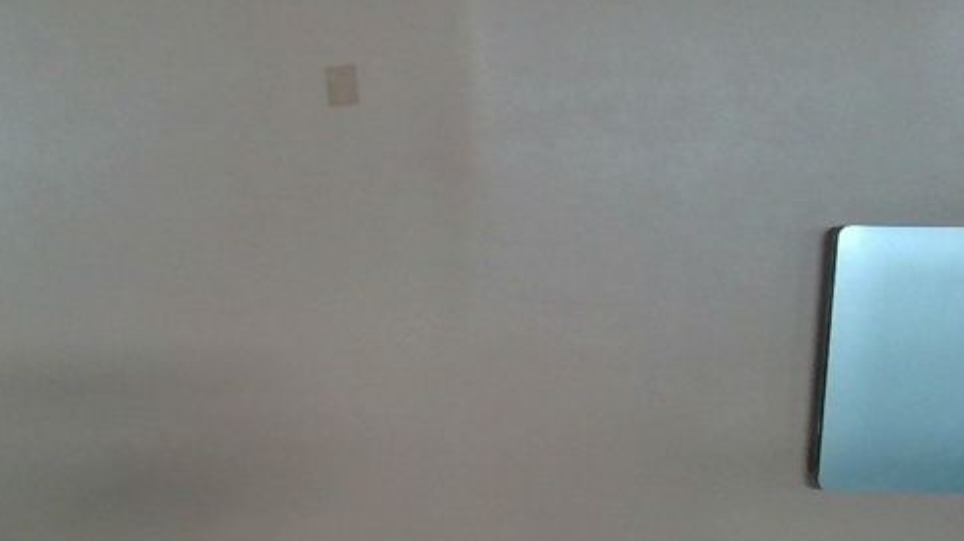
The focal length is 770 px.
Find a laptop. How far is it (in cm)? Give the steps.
Position in the image: (915, 391)
Edges: (912, 488), (916, 227)
Apparent size = √((916 - 912)² + (488 - 227)²) = 261 px
True size ≈ 20.7 cm
Distance from the camera = focal length × true size / apparent size = 770 × 20.7 / 261 = 61.1 cm
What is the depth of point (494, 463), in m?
0.609
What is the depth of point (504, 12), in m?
0.572
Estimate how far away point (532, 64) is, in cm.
57.6
